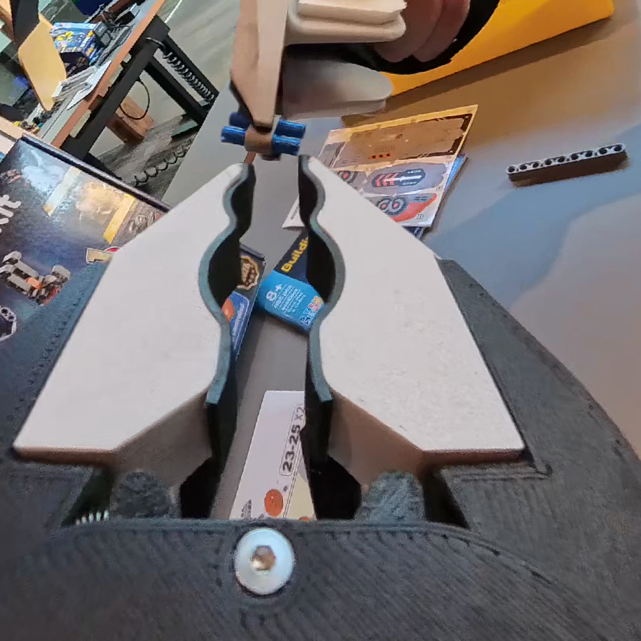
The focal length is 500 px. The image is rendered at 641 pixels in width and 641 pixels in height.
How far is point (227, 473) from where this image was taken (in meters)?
0.385

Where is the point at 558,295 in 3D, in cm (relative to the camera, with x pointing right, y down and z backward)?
(13.5, -2.1, -30.6)

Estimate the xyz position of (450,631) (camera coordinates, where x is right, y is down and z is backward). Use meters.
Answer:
(0.011, 0.026, -0.054)

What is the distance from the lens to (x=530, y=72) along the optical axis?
0.399m

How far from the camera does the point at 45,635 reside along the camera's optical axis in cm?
5.1

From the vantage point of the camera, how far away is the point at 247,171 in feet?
0.395

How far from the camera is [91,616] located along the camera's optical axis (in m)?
0.052

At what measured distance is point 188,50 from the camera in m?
3.574

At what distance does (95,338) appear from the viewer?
8.0cm

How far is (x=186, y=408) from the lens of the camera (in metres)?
0.072

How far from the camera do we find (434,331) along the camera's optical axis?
8.4cm

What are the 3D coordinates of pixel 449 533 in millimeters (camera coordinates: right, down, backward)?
(13, 20, -60)
